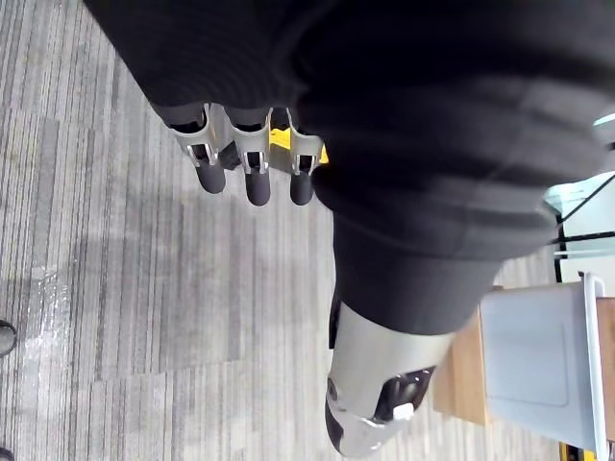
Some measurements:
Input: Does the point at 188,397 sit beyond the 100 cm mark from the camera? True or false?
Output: False.
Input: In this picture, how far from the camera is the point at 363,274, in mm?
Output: Around 68 mm.
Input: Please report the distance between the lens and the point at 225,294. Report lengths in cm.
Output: Around 63.7 cm.
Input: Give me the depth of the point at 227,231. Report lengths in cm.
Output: Around 65.9 cm.
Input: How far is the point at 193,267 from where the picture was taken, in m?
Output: Around 0.605 m.
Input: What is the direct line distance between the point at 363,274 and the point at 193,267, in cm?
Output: Around 60.0 cm.
